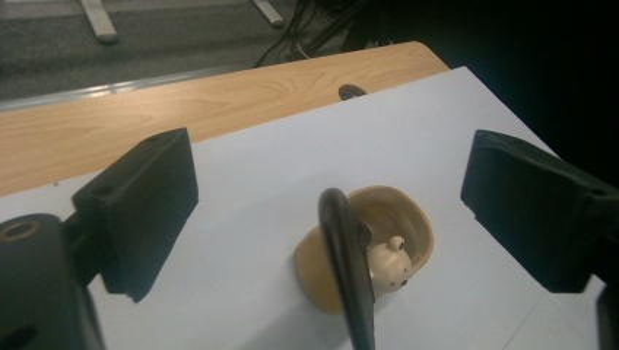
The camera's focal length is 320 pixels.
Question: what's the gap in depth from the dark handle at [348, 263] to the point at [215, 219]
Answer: 18.9 centimeters

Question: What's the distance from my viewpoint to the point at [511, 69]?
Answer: 93.6 centimeters

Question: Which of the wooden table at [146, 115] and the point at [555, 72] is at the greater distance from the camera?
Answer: the point at [555, 72]

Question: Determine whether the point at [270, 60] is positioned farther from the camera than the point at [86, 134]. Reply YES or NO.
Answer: YES

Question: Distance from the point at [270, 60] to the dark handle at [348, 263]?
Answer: 142.8 centimeters

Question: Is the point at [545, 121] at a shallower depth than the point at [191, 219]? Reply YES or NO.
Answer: NO

